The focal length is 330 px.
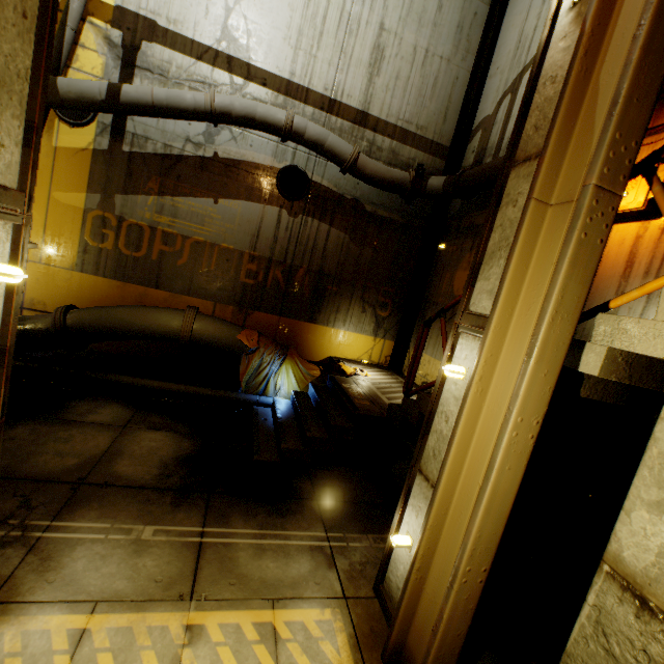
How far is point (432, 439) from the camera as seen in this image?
3260 millimetres

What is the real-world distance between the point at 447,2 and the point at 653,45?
9.16 meters

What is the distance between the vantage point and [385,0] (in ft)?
25.8

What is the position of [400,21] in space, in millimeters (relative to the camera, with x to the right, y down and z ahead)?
(1671, -7524, 8039)

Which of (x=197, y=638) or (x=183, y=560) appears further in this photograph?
(x=183, y=560)

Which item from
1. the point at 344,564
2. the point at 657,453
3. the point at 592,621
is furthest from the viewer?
the point at 344,564

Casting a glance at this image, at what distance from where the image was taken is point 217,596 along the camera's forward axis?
311cm

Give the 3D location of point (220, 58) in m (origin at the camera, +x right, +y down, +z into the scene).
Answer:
(-2.46, -6.03, 7.32)

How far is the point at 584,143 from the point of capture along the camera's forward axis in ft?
7.38

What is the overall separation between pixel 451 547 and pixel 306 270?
23.1 ft

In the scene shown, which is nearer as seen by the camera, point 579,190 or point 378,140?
point 579,190

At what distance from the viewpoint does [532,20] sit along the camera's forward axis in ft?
23.3

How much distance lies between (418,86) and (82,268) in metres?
9.21

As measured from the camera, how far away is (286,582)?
3.42 m

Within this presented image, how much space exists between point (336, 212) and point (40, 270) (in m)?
6.85

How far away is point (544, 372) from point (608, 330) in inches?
33.6

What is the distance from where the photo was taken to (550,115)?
2676 mm

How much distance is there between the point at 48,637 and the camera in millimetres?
2482

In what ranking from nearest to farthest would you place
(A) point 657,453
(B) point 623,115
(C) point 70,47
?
(B) point 623,115
(A) point 657,453
(C) point 70,47

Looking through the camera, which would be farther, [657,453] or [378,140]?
[378,140]

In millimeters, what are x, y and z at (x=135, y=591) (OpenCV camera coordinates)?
(-1752, 2316, 2959)

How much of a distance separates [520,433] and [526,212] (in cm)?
155

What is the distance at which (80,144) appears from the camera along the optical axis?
23.0 feet
